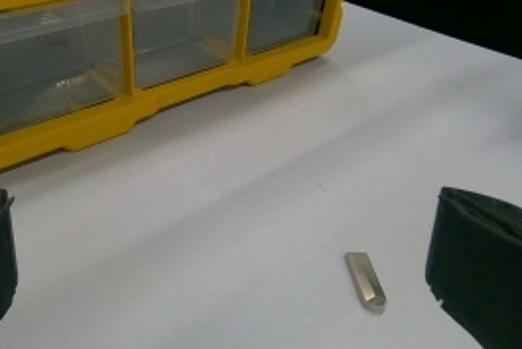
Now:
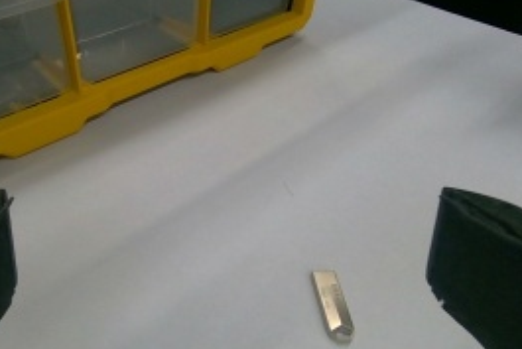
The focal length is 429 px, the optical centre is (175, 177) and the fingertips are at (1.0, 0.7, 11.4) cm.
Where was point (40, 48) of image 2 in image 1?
[95, 59]
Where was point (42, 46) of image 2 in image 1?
[98, 57]
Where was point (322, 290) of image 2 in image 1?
[355, 268]
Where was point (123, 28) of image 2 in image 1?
[165, 45]
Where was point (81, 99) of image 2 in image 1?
[133, 103]
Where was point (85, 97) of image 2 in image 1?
[136, 101]
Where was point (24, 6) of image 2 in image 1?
[95, 16]
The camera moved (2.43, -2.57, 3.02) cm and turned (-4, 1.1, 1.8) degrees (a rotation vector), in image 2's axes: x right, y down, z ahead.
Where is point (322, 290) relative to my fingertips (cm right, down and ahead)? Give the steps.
In image 1: (355, 268)
Lens distortion: small
With the camera's turn undone = (355, 268) rotated by (4, -1.1, -1.8) degrees = (346, 231)
Disparity in y = 231 - 290 = -59 px
Pixels from centre = 231 - 177 = 54 px
Depth = (focal length * move down - pixels from centre * move ahead) / disparity = (429 * (-2.57) - 54 * 3.02) / (-59) = (-1102.53 - 163.08) / (-59) = -1265.61 / (-59) = 21.5 cm
Right of the camera = (x - centre x) * depth / focal length = (322 - 175) * 21.5 / 429 = 7.4 cm
Down from the camera = (y - centre y) * depth / focal length = (290 - 177) * 21.5 / 429 = 5.7 cm
From the fingertips = (right, down, depth) - fingertips = (7.4, 5.7, 21.5) - (1.0, 0.7, 11.4) = (6.4, 5.0, 10.1) cm
Would the fingertips close on that exact spot? no
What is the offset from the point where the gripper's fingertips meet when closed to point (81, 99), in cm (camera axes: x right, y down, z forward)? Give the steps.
In image 1: (133, 103)
Lens distortion: small
With the camera's turn undone = (133, 103) rotated by (4, -1.1, -1.8) degrees = (121, 73)
Disparity in x = 121 - 81 = 40 px
Pixels from centre = 121 - 175 = -54 px
Depth = (focal length * move right - pixels from centre * move ahead) / disparity = (429 * 2.43 - (-54) * 3.02) / 40 = (1042.47 - (-163.08)) / 40 = 1205.55 / 40 = 30.1 cm
Right of the camera = (x - centre x) * depth / focal length = (81 - 175) * 30.1 / 429 = -6.6 cm
Down from the camera = (y - centre y) * depth / focal length = (99 - 177) * 30.1 / 429 = -5.5 cm
From the fingertips = (right, down, depth) - fingertips = (-6.6, -5.5, 30.1) - (1.0, 0.7, 11.4) = (-7.6, -6.2, 18.7) cm
Would the fingertips close on that exact spot? no
